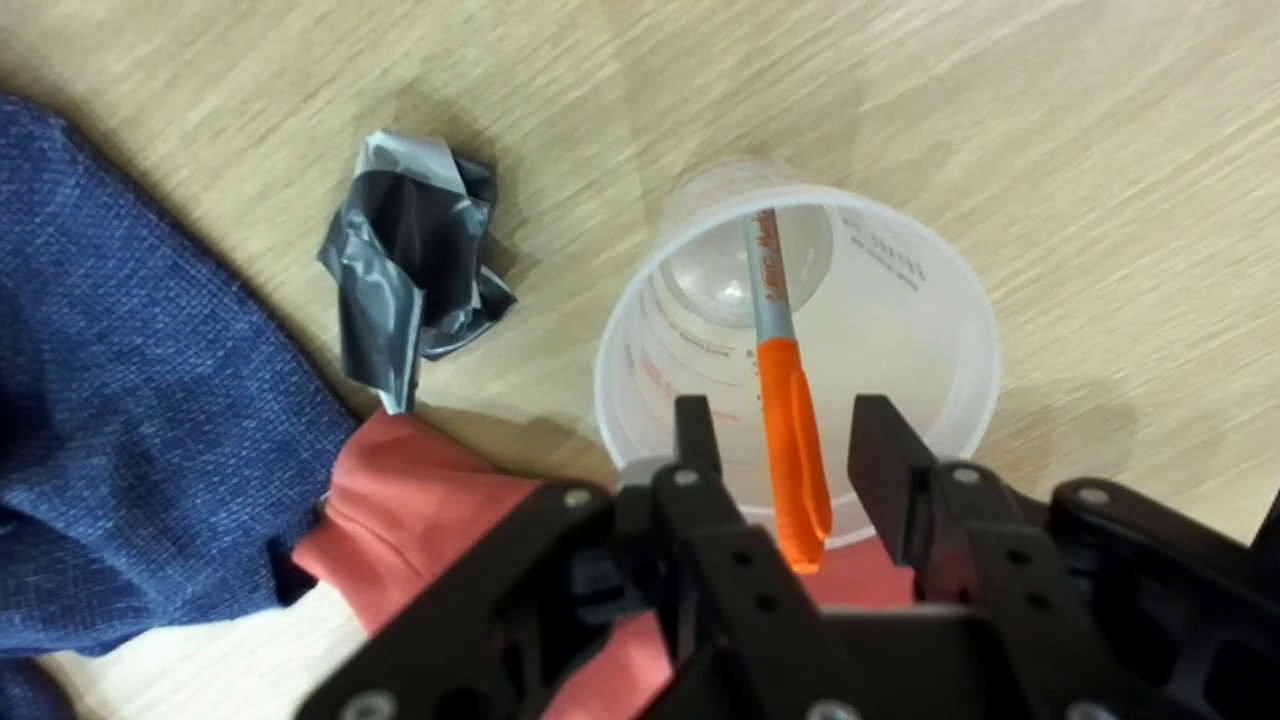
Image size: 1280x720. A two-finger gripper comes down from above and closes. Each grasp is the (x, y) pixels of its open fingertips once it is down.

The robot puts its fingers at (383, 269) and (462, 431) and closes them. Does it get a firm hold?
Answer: No

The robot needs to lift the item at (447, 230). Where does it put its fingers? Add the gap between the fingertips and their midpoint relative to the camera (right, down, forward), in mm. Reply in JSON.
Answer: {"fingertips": [[329, 188], [490, 349]], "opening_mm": 76, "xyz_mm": [-81, -31, 258]}

